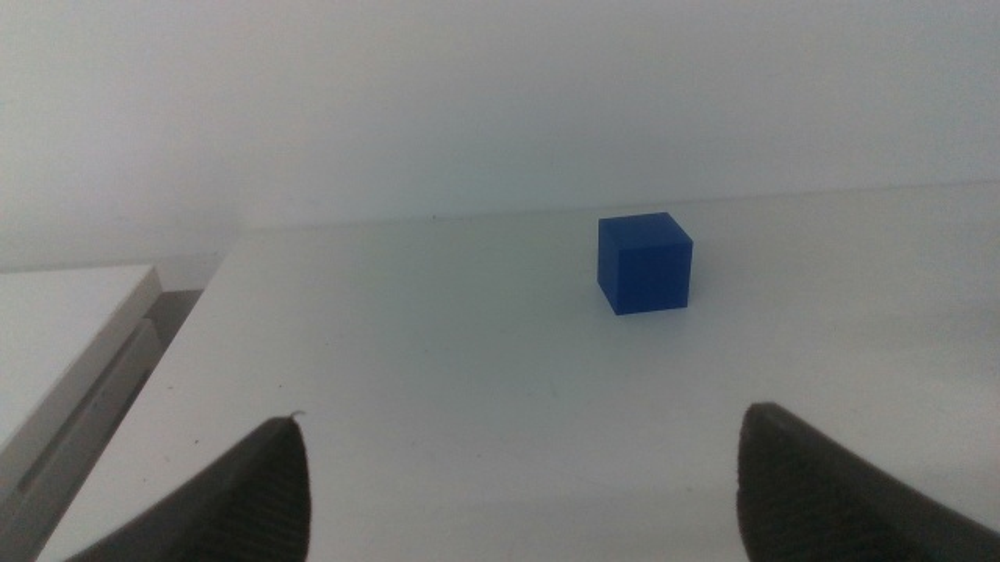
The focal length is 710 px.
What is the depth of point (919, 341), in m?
0.433
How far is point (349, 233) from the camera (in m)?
0.612
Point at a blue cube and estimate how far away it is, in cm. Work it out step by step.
Pixel: (641, 261)
Opposite edges: (645, 214), (645, 313)
Size in pixels = 313 - 214 = 99 px
True size ≈ 6.8 cm
Depth = focal length · true size / size in pixels = 710 · 6.8 / 99 = 48.8 cm
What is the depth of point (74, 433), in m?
0.453
